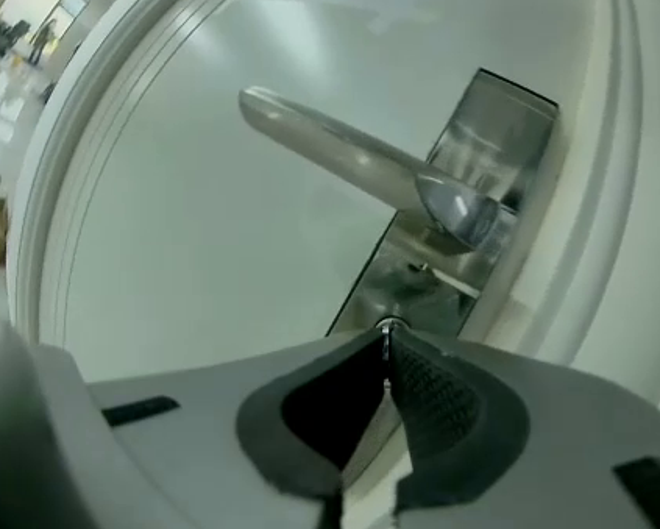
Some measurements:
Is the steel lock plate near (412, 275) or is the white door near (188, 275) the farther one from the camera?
the white door
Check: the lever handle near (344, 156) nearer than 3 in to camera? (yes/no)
no
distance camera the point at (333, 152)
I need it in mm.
about 95 mm
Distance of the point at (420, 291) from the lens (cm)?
about 13.0 cm
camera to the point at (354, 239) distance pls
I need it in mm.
about 153 mm
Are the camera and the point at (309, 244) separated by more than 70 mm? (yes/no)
yes
